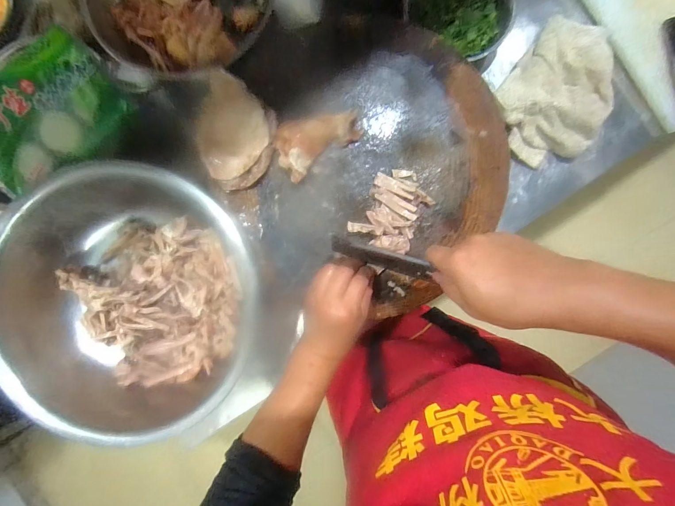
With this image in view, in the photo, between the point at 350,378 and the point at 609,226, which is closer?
the point at 350,378

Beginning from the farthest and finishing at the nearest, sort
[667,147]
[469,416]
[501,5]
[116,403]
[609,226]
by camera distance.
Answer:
[609,226] > [667,147] > [116,403] > [501,5] > [469,416]

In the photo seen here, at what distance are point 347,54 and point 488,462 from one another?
1.598ft

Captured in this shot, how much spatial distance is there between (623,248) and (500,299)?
163.1 centimetres

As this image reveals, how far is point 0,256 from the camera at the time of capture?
1.448ft

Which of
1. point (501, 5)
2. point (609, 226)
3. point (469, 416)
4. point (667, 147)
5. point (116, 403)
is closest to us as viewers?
point (469, 416)

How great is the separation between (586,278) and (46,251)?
26.48 inches

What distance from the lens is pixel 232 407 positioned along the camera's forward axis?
1.803ft

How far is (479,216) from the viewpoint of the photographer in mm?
445

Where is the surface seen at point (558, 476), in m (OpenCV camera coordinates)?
(0.144, 0.145, 0.207)

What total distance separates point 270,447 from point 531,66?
0.632m

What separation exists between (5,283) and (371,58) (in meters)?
0.605

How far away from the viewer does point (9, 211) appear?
0.442 meters

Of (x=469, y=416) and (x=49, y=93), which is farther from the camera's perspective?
(x=49, y=93)

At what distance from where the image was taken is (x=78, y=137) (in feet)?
1.514

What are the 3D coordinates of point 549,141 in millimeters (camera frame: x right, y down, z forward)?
(341, -179, 512)

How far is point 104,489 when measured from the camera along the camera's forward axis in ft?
4.472

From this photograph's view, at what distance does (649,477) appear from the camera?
0.645 feet

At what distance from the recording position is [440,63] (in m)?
0.441

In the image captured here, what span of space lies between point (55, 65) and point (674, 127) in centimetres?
90.1

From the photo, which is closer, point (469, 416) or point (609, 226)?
point (469, 416)

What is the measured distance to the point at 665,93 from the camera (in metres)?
0.495

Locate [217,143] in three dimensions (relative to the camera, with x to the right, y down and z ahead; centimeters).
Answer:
(-16.2, -14.8, 42.9)
